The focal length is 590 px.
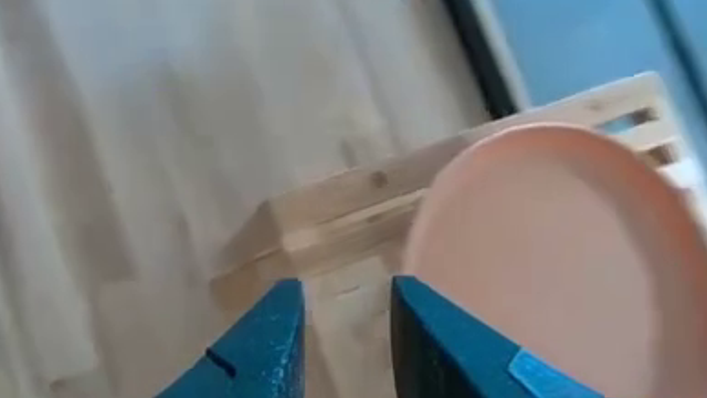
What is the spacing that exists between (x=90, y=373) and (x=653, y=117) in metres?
0.40

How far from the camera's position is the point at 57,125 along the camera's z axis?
412mm

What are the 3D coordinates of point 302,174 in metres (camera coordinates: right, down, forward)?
(-0.041, -0.020, 0.468)

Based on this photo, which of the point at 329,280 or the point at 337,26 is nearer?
the point at 329,280

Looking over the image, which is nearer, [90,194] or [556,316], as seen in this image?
[556,316]

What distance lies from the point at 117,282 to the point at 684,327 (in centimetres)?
35.0

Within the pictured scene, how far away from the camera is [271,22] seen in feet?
1.59

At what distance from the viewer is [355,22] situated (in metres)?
0.51

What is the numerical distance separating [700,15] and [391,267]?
201.1 centimetres

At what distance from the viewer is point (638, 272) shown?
1.114 feet

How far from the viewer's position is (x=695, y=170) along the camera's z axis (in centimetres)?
36.9

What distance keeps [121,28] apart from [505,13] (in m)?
1.41

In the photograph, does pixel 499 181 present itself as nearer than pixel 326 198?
No

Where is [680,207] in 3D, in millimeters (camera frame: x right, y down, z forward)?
(173, 4, 333)

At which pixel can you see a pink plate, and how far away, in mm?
[558, 263], 325 mm

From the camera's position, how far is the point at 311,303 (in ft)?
0.91

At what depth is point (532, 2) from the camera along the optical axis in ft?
5.61

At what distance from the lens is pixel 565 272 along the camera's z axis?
0.33 meters
